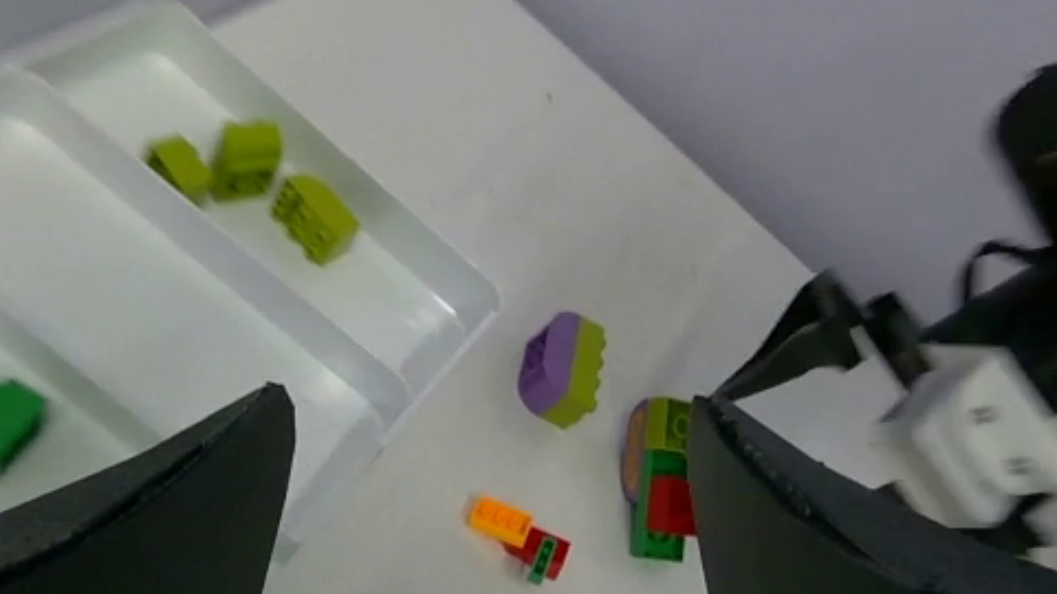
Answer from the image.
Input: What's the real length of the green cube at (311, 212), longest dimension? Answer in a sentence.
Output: I'd guess 5.0 cm.
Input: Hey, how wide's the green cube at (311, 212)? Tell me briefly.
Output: roughly 3.5 cm
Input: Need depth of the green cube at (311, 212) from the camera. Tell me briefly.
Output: Close to 48.6 cm.
